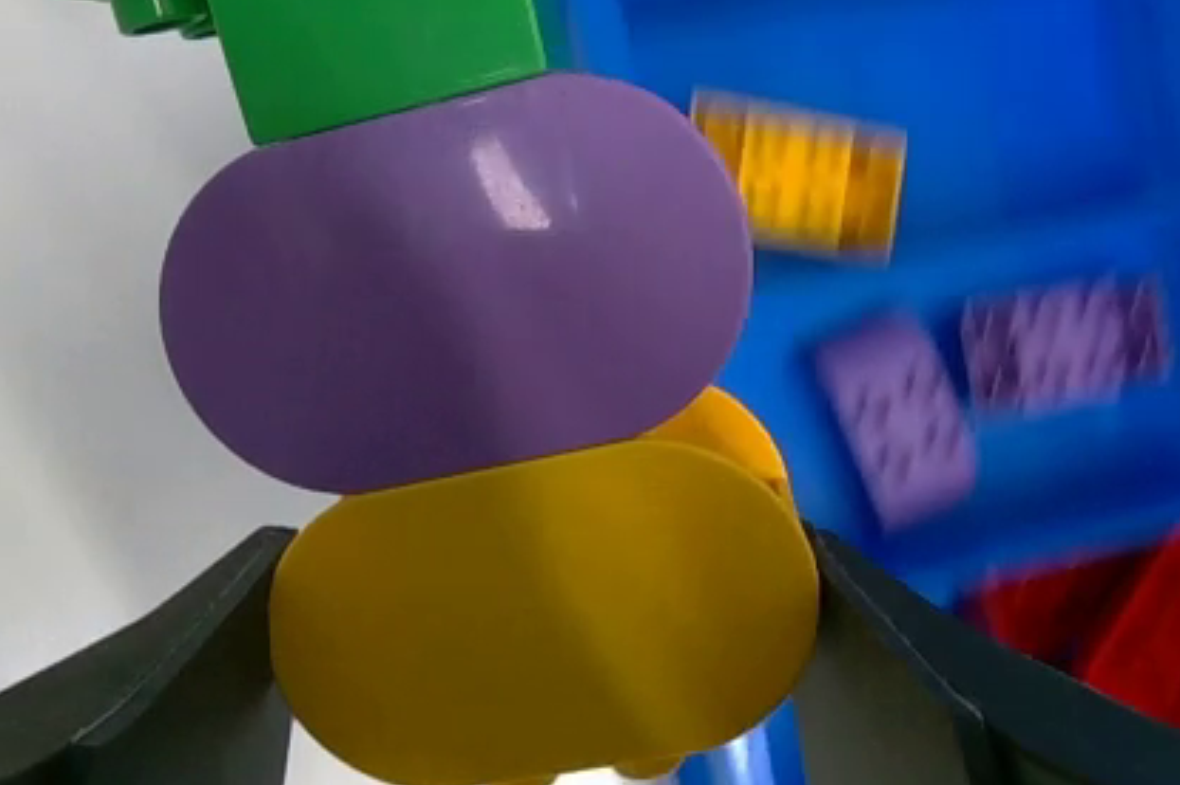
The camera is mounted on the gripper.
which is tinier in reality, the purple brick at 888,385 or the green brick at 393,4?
the green brick

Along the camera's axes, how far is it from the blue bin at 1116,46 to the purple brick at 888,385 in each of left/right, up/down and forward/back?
left: 0.081 m; down: 0.106 m; back: 0.033 m

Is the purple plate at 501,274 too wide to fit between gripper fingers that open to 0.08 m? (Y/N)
N

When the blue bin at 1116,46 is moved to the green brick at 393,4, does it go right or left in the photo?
left

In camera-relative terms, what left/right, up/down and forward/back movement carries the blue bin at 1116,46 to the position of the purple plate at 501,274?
left: 0.178 m; down: 0.097 m; back: 0.232 m

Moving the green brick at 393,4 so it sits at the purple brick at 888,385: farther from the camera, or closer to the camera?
farther

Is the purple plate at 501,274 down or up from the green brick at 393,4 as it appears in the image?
down

